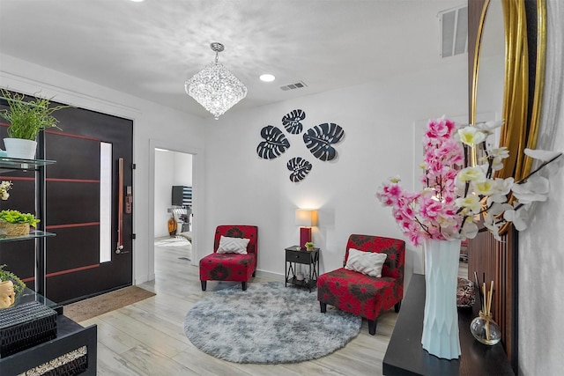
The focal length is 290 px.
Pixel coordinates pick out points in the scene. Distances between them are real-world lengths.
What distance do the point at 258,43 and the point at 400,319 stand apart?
8.16 ft

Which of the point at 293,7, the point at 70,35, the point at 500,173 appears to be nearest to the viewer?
the point at 500,173

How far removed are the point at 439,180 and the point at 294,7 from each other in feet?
6.19

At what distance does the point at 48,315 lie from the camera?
116 cm

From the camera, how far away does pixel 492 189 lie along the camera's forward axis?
0.66m

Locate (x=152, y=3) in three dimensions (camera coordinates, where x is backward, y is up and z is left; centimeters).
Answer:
(-210, 136, 96)

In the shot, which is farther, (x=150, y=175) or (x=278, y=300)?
(x=150, y=175)

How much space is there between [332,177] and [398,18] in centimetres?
206

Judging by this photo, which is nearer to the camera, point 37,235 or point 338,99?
point 37,235

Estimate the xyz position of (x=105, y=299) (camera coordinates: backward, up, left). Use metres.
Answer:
(-3.54, -1.39, 2.19)

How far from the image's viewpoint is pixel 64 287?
3.38m

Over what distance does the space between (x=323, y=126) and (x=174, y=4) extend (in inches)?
93.5

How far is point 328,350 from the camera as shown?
2.40 metres

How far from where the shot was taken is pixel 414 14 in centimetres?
221

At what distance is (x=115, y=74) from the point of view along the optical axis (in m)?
3.35

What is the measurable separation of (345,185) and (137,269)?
10.5ft

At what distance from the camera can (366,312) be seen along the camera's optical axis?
106 inches

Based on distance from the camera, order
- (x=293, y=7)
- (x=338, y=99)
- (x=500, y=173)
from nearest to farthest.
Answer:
(x=500, y=173) < (x=293, y=7) < (x=338, y=99)

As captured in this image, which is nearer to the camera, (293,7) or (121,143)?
(293,7)

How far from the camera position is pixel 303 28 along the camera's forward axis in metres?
2.41

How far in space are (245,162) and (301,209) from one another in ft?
4.41

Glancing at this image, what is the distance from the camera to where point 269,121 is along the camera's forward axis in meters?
4.51

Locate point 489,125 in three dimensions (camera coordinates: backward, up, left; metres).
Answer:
(-0.68, 0.15, -0.49)
